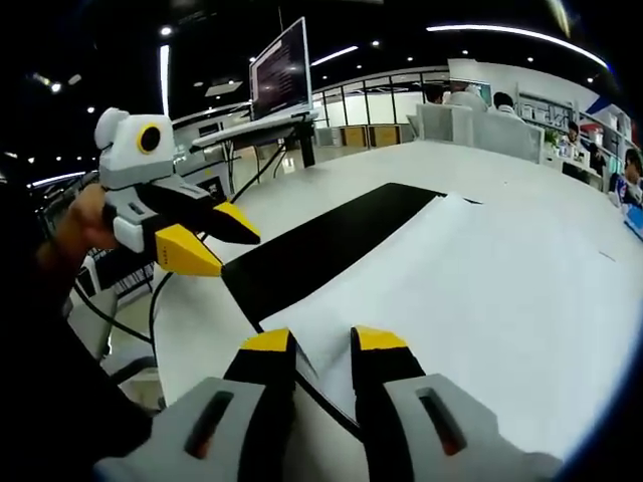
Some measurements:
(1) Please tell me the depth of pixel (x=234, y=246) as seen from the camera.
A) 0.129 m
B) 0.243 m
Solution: B
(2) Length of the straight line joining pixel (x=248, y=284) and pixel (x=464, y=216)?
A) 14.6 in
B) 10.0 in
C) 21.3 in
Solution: B
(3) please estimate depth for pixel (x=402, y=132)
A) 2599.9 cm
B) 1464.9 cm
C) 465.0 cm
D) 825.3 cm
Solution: C
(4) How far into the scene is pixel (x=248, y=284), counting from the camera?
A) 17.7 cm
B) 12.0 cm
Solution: A
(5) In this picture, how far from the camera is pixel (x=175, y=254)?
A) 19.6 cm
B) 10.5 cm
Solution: B
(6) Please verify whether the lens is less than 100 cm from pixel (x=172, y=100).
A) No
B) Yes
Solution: A
